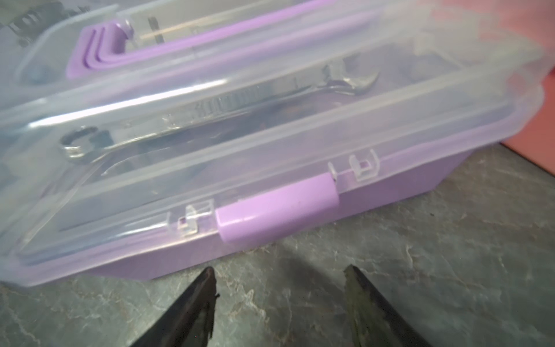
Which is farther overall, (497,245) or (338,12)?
(497,245)

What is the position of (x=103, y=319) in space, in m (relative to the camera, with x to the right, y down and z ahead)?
(-0.127, 0.102, 0.142)

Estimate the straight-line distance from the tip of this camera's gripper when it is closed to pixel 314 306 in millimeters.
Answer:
49

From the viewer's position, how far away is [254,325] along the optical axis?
12.5cm

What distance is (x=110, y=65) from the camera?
84mm

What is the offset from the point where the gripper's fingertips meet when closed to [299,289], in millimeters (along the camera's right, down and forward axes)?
(14, 25, 36)

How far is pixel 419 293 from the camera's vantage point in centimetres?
12.0

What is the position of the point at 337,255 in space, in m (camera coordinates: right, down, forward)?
(0.043, 0.057, 0.139)

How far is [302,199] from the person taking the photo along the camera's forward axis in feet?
0.278

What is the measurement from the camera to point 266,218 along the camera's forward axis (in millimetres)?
84

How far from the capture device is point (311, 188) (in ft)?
0.282

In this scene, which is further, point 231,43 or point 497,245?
point 497,245

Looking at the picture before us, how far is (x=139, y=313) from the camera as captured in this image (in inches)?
5.49

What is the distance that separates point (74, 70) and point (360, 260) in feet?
0.600

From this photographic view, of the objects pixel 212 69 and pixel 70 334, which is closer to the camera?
pixel 212 69

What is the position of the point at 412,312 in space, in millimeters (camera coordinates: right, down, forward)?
(81, 79, 116)

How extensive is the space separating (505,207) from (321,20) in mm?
175

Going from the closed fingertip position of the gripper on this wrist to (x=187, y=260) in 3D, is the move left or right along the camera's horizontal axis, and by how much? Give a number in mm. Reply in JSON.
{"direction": "left", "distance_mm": 63}

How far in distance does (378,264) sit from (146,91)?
16.0 cm

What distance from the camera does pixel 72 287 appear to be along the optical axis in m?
0.157

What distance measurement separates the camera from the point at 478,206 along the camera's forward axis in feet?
0.462

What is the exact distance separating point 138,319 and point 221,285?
6.2 cm

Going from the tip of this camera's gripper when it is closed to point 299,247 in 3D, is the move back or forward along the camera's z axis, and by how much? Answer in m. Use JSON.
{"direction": "forward", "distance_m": 0.051}
